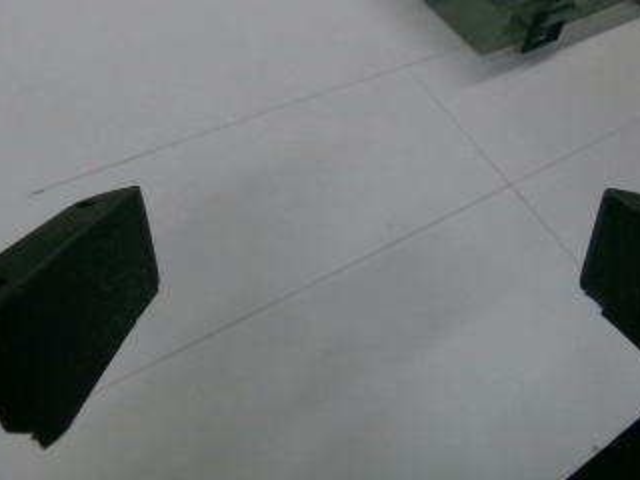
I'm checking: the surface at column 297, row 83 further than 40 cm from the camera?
no

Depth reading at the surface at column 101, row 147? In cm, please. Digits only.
20.4

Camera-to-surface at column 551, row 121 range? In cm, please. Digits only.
23.2

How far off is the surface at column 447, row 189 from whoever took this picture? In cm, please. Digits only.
20.5

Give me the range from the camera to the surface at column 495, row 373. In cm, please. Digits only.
16.5

